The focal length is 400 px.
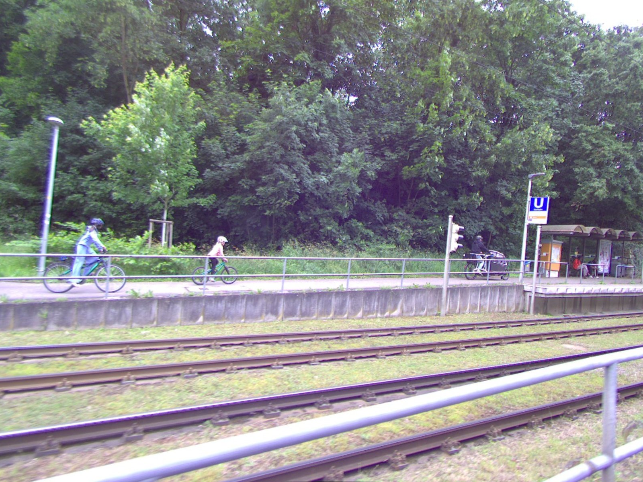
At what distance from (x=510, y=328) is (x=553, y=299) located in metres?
6.29

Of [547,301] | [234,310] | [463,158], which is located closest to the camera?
[234,310]

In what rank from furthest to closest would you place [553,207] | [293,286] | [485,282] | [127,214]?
[553,207] > [127,214] > [485,282] > [293,286]

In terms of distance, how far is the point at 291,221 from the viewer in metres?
17.0

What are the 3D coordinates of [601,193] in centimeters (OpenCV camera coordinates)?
(1523, -249, 2109)

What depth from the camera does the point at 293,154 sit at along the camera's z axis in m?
15.8

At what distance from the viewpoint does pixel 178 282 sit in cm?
1051

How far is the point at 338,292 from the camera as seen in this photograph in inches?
435

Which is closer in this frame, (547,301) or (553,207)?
(547,301)

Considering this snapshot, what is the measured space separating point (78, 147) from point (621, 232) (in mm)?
30433

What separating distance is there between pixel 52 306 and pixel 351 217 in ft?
40.7

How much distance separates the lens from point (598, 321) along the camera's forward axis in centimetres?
1312

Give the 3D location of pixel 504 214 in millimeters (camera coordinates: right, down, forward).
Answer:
(10949, -1511, 23396)

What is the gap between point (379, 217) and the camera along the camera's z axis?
18.3m

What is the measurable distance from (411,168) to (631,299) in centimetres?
1256

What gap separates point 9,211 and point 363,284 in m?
20.9

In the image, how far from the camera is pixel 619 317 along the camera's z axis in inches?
560

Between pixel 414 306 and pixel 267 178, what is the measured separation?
7.01m

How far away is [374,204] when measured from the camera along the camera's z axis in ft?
70.2

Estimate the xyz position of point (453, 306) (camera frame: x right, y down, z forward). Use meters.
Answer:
(4.51, 2.14, 13.30)

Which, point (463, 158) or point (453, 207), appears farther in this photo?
point (453, 207)

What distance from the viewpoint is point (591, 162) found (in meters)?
25.1

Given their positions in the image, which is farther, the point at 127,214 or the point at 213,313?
the point at 127,214
